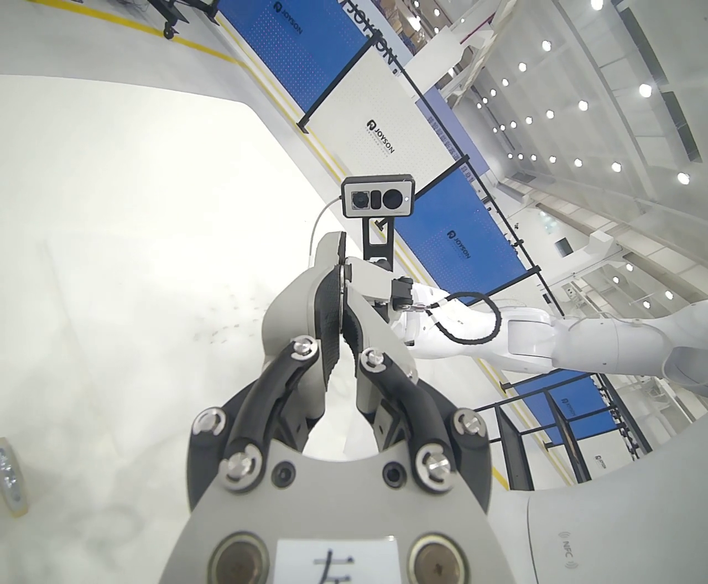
The camera sees the surface at (155, 104) at a depth of 0.38 m.
The surface at (312, 137) lies at roughly 2.98 m from the camera.
Looking through the camera, the surface at (232, 280) is about 0.35 m away.
